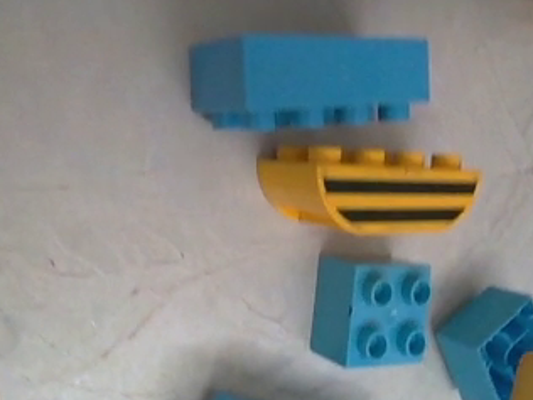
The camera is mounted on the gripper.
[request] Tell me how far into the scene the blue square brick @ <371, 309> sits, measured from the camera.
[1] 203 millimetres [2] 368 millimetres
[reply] [1] 203 millimetres
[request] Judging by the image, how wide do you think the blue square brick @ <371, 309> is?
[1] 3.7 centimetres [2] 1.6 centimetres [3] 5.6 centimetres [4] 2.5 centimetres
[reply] [1] 3.7 centimetres
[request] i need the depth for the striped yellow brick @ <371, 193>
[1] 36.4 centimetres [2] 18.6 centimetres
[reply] [2] 18.6 centimetres
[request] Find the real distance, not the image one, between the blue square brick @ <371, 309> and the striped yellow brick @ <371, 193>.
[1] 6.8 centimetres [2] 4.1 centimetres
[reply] [2] 4.1 centimetres
